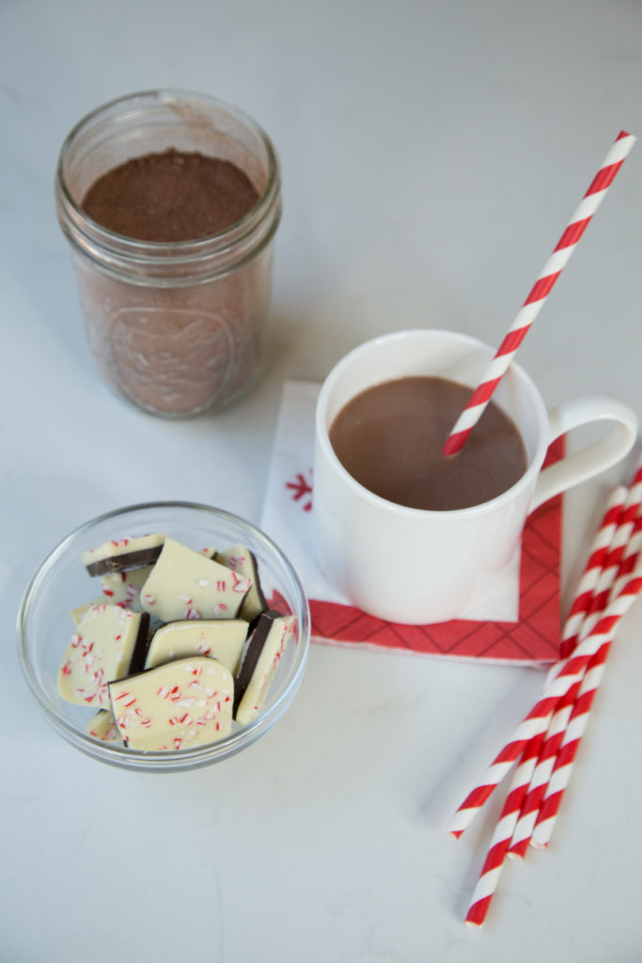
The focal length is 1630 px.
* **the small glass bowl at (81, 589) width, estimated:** 4 inches
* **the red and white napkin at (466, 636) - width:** 5 inches
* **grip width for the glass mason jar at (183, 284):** 3 inches
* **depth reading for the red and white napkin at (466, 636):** 25 inches
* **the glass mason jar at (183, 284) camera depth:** 25 inches
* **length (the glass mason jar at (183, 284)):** 5 inches
